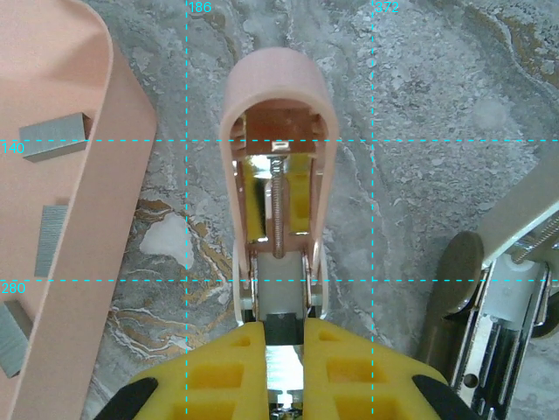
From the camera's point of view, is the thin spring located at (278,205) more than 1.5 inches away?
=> Yes
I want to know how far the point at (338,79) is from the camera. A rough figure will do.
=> Approximately 5 inches
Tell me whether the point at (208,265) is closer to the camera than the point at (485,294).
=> No
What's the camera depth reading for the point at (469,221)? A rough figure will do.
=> Approximately 5 inches
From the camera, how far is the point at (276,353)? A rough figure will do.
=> Approximately 4 inches
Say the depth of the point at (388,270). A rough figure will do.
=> Approximately 5 inches
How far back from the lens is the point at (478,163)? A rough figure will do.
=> Approximately 5 inches
